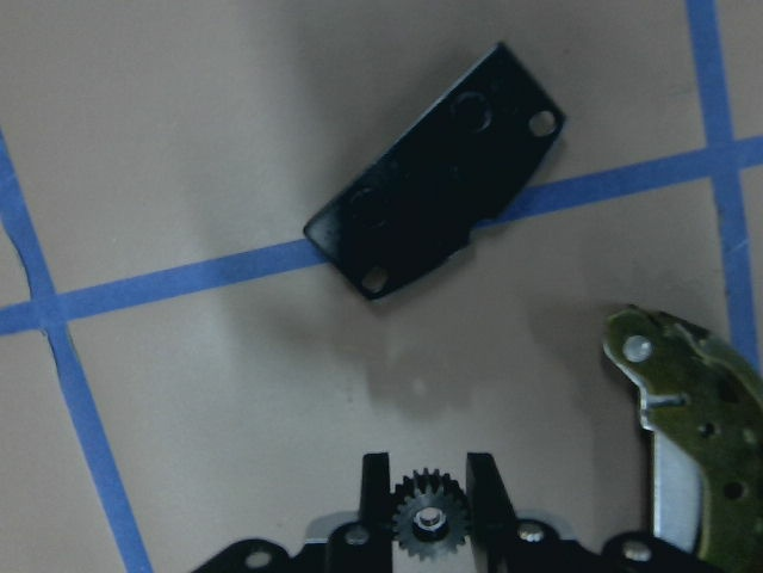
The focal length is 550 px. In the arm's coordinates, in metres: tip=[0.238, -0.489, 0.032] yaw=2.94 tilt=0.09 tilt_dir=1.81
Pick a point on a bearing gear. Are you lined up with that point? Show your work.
Bearing gear: at (429, 521)
Spot straight below the gripper: (427, 486)
Gap right in the image ≈ 0.000 m
Gap up in the image ≈ -0.005 m
Image right, in the arm's axes = (cos(yaw), sin(yaw)) = (cos(2.94), sin(2.94)) = (-0.980, 0.200)
Image up, in the arm's axes = (-sin(yaw), cos(yaw)) = (-0.200, -0.980)
Move = gap right × image right + gap up × image up = 0.000 × (-0.980, 0.200) + (-0.005) × (-0.200, -0.980) = (0.001, 0.005) m
Goal = tip + move = (0.238, -0.489) + (0.001, 0.005) = (0.239, -0.484) m
Distance to move = √(0.001² + 0.005²) = 0.005 m
Lined up (within 0.02 m)? 0.005 < 0.02, so yes
